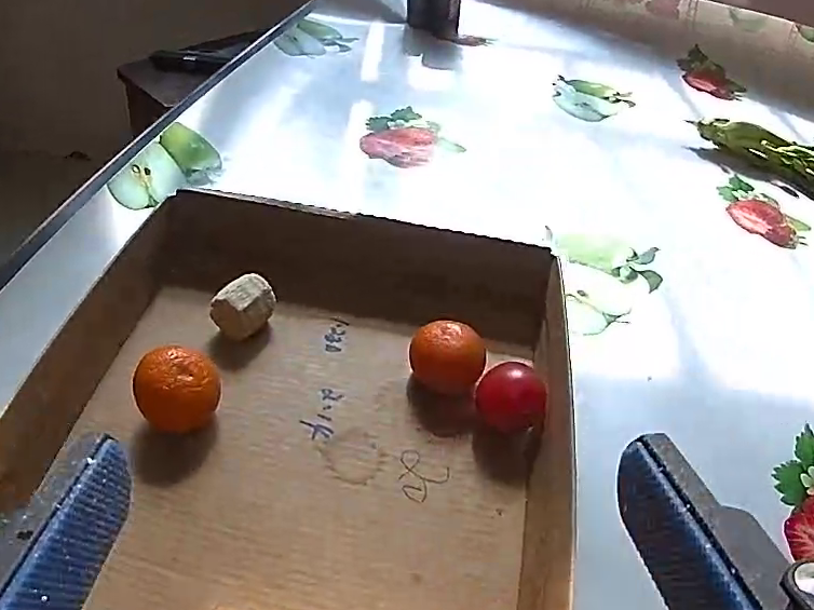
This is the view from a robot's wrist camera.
### Can you tell whether the red tomato at column 513, row 395 is broader than 40 millimeters?
nope

### Looking at this photo, what's the depth of the beige chunk at column 243, row 308 (mm)?
about 295 millimeters

